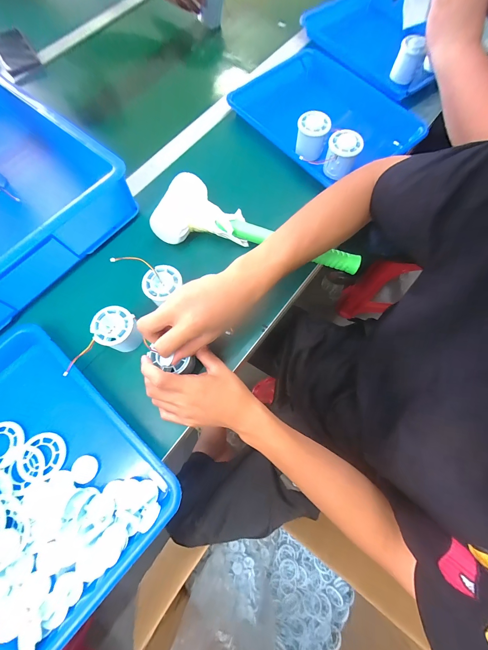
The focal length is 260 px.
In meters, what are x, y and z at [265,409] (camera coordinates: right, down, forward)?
(0.029, 0.112, 0.352)

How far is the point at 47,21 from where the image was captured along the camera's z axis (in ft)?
2.797

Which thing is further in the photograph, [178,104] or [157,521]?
[178,104]

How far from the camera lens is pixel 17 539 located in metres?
0.306

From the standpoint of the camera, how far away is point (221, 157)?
0.515 m

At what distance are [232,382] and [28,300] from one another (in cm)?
35.1

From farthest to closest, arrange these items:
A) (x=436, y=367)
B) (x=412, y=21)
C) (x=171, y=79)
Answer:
(x=171, y=79), (x=412, y=21), (x=436, y=367)

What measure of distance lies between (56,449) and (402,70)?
0.948 metres

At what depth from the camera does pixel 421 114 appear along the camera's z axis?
57.3 cm

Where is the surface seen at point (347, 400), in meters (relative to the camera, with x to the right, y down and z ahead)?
(0.172, 0.126, 0.437)

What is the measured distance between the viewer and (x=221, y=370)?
352 millimetres

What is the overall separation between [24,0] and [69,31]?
0.386ft

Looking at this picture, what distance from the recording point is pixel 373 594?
54.0 centimetres

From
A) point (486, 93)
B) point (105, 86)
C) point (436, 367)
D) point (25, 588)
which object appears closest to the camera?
point (436, 367)

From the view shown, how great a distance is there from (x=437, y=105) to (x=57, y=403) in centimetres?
91.6

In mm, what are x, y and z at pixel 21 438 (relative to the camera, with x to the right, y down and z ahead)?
(-298, 151, 353)

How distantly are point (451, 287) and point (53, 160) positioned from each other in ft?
2.564

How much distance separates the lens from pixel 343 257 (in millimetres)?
416

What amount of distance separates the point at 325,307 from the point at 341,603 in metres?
0.987

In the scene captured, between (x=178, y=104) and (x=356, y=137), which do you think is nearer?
(x=356, y=137)

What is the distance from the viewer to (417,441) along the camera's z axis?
0.268 meters

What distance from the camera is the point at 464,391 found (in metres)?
0.221
